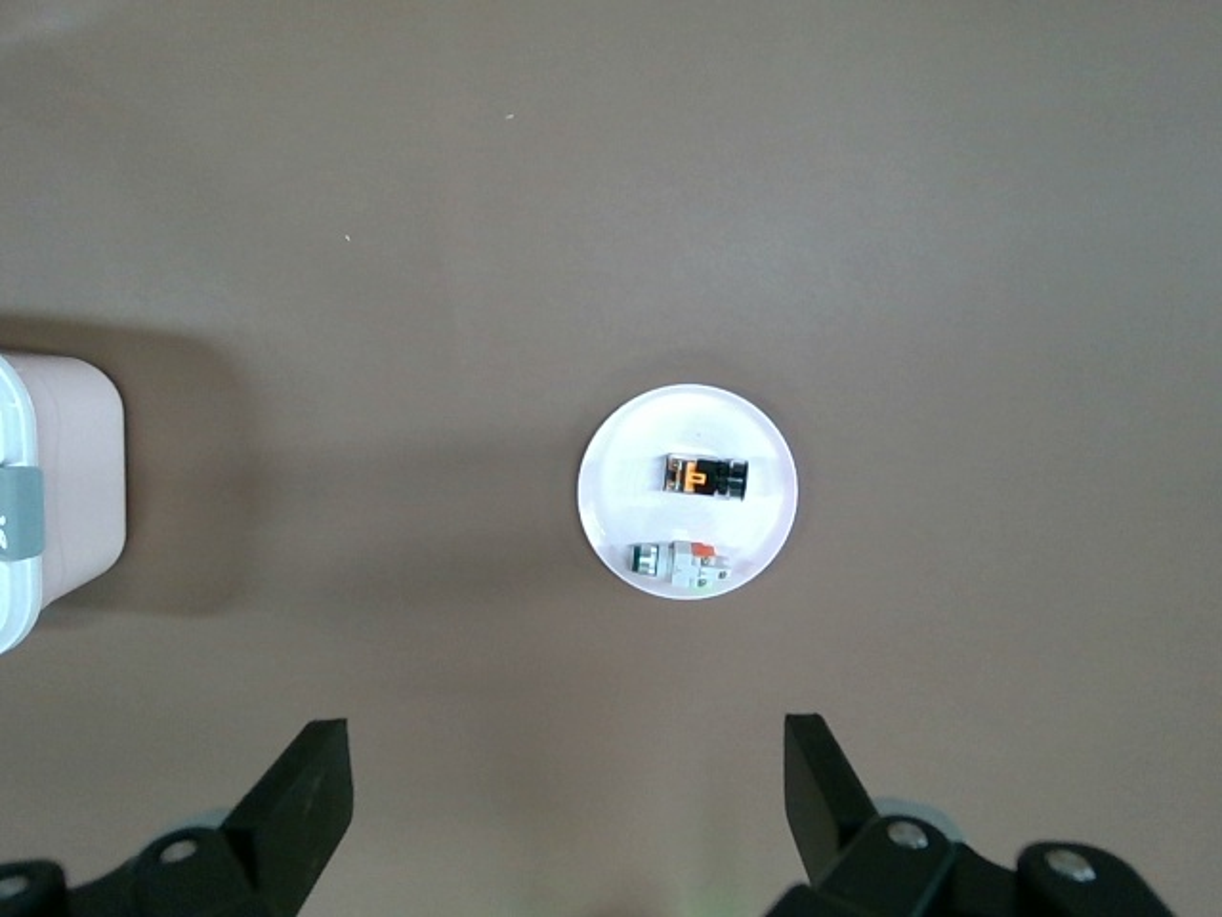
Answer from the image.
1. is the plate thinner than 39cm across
Yep.
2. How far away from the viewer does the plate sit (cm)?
62.8
